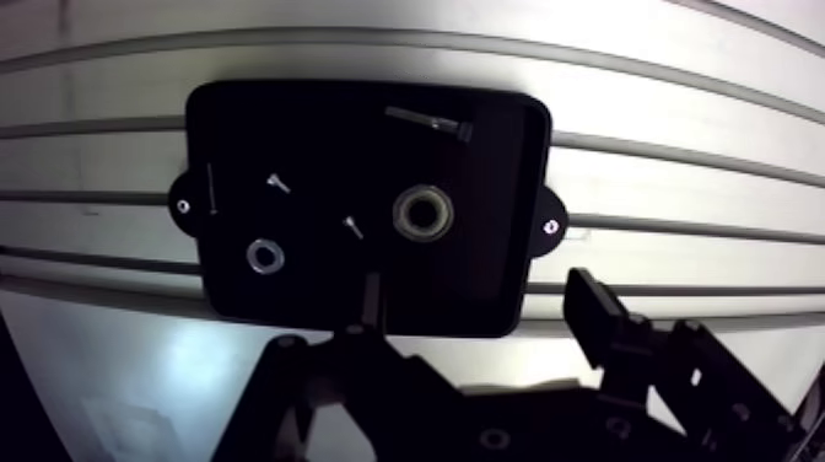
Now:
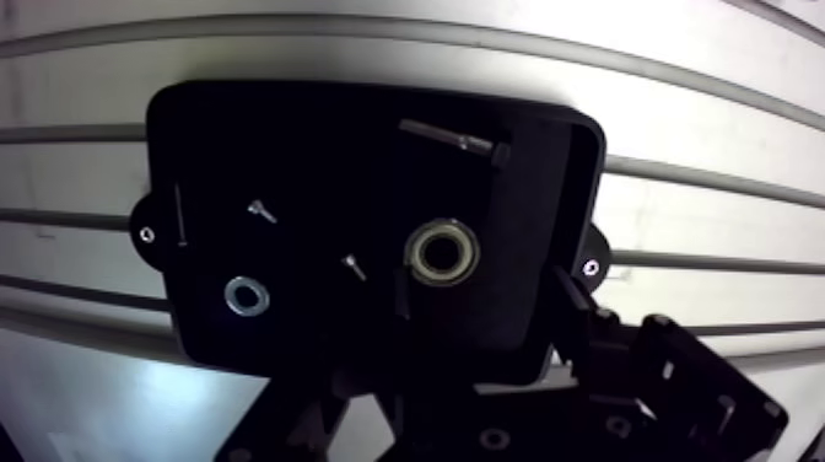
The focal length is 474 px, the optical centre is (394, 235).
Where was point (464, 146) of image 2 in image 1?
[436, 126]
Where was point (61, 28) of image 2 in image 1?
[110, 39]
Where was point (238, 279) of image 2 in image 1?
[258, 241]
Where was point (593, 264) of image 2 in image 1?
[553, 224]
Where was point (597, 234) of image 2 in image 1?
[554, 198]
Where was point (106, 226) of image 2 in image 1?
[145, 202]
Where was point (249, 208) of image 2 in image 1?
[268, 181]
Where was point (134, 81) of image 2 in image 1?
[173, 81]
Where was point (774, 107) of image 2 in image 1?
[717, 87]
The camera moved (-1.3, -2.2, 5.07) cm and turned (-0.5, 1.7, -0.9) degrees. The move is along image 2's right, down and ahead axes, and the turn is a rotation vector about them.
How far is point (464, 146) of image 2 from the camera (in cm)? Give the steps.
Same point in image 1: (436, 126)
Lens distortion: small
Corrected for the turn = (436, 126) rotated by (0.5, -1.7, 0.9) degrees = (424, 122)
Parallax in x = 424 − 464 = -40 px
Pixels from centre = 424 − 394 = 30 px
Depth = (focal length × move right − pixels from centre × move ahead) / parallax = (474 × (-1.3) − 30 × 5.07) / (-40) = (-616.2 − 152.1) / (-40) = -768.3 / (-40) = 19.2 cm
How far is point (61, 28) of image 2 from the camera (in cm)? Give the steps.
Same point in image 1: (110, 39)
Lens distortion: too large to triangulate
Depth ≈ 17.6 cm
